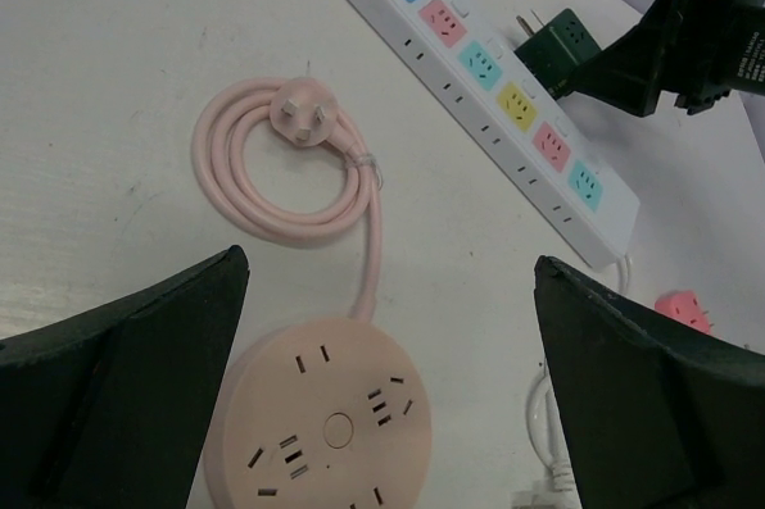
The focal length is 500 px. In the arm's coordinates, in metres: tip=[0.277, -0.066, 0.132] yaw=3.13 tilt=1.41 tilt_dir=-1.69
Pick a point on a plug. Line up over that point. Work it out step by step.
Plug: at (552, 53)
Spot straight below the gripper: (257, 337)
Error right in the picture ≈ 0.190 m
Error up in the picture ≈ 0.251 m
Picture right, in the arm's axes = (cos(yaw), sin(yaw)) = (cos(3.13), sin(3.13)) = (-1.000, 0.012)
Picture up, in the arm's axes = (-sin(yaw), cos(yaw)) = (-0.012, -1.000)
Move = error right · picture right + error up · picture up = 0.190 · (-1.000, 0.012) + 0.251 · (-0.012, -1.000) = (-0.193, -0.249) m
Goal = tip + move = (0.277, -0.066) + (-0.193, -0.249) = (0.084, -0.315) m
Distance to move = √((-0.193)² + (-0.249)²) = 0.315 m
Lined up before the move (within 0.02 m)? 0.315 ≥ 0.02, so no
